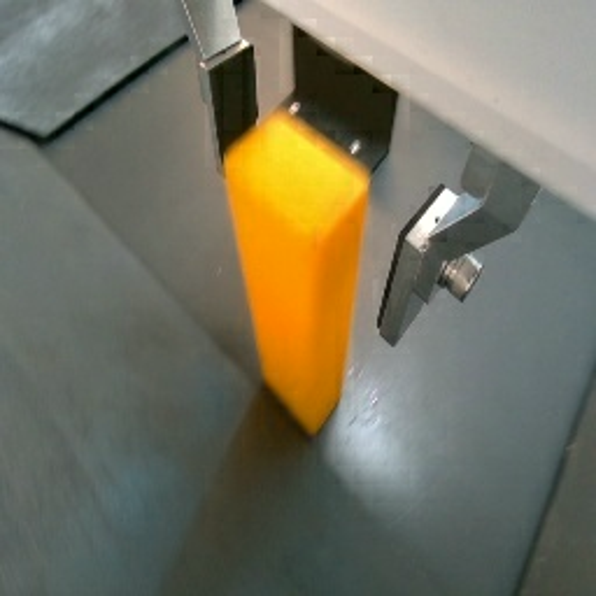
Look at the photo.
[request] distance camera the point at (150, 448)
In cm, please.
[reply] Its depth is about 17.3 centimetres.
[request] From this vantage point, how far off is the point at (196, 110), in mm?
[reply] Looks like 400 millimetres.
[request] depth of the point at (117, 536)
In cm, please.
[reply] Looks like 13.8 centimetres.
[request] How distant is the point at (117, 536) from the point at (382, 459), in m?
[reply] That's roughly 0.159 metres.
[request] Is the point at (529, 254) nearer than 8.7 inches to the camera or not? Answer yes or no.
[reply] No.
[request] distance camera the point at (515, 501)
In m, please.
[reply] The point at (515, 501) sits about 0.221 metres away.
